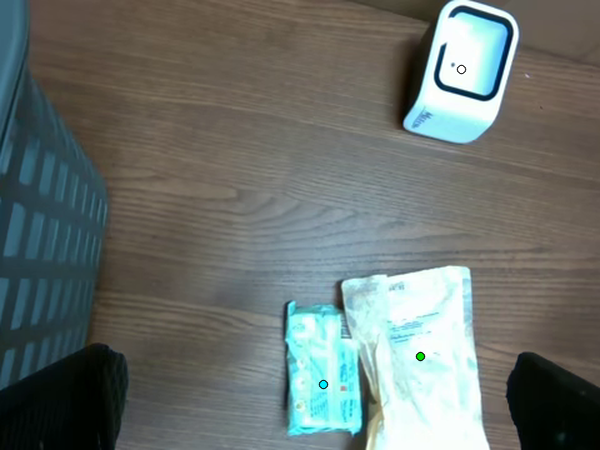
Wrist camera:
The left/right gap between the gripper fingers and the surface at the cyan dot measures 9 millimetres right.
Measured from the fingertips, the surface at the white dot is 407 millimetres away.
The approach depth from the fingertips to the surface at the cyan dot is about 215 millimetres.
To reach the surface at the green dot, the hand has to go right.
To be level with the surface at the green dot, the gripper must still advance 239 millimetres.
